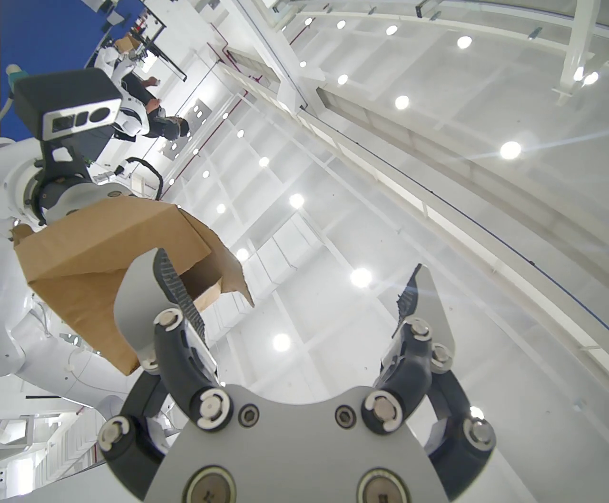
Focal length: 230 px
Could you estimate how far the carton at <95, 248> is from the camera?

11 centimetres

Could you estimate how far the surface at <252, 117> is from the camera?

727 centimetres

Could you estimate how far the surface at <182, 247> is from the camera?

14 centimetres

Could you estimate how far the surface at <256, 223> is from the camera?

598 centimetres

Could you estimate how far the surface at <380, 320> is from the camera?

406 centimetres

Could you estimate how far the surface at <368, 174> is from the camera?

488 centimetres

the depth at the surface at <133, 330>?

8 centimetres

